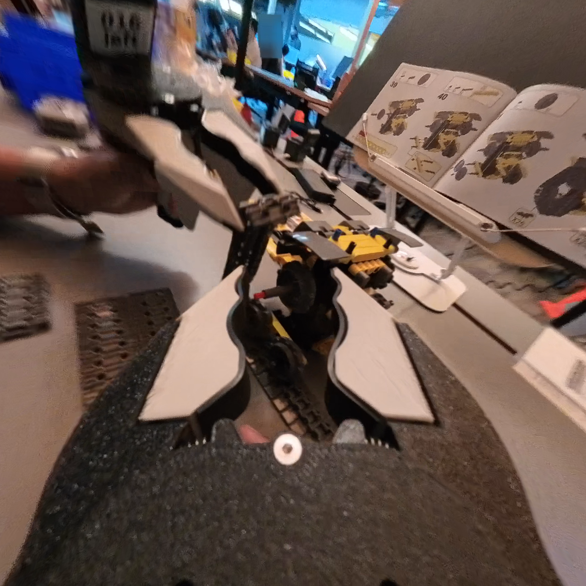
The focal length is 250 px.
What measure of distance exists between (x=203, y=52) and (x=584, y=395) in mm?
4558

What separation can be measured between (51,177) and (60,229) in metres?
0.078

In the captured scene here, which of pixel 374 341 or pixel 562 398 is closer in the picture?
pixel 374 341

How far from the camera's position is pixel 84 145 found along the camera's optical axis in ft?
1.365

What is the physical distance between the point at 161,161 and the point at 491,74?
399 mm

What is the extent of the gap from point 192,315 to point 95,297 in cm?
19.4

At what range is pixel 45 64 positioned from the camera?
1.344 feet

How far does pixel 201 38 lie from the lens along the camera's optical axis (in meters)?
3.281

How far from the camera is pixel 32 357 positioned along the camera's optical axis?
7.02 inches

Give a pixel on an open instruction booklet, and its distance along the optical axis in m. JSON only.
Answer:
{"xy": [476, 134], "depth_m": 0.306}

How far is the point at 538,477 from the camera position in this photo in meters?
0.230

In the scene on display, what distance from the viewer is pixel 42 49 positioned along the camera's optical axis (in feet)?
1.302

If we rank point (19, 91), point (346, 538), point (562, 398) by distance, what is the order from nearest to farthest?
1. point (346, 538)
2. point (562, 398)
3. point (19, 91)

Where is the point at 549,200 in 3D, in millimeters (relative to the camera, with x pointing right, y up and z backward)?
(264, 95, -254)

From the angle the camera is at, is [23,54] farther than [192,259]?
Yes

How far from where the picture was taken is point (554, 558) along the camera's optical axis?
18.5 centimetres

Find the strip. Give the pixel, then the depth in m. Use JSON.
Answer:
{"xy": [251, 251], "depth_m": 0.168}

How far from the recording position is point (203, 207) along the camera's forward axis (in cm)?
15.0

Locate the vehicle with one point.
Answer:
(345,244)

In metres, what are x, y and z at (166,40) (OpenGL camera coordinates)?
(-0.385, 0.767, -0.746)
